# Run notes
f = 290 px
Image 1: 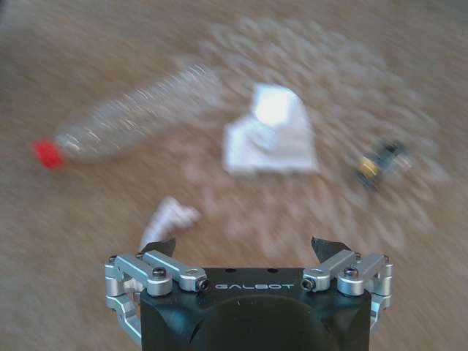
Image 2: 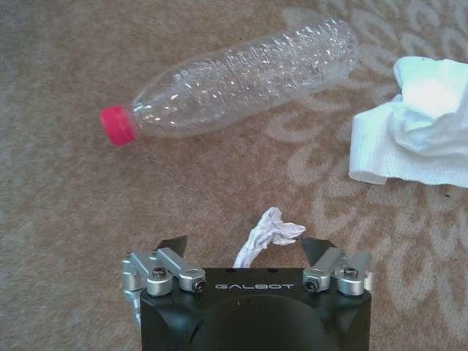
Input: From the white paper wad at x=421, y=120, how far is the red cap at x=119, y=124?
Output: 247 millimetres
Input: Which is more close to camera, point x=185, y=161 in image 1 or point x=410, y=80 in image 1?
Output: point x=185, y=161 in image 1
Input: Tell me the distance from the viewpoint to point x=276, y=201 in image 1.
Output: 383 millimetres
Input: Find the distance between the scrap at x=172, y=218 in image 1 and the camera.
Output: 339 millimetres
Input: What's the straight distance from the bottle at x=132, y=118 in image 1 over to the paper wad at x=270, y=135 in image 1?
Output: 172 millimetres
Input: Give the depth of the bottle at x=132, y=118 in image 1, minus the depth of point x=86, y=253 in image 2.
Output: 115 millimetres
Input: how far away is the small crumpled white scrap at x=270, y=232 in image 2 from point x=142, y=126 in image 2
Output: 134 millimetres
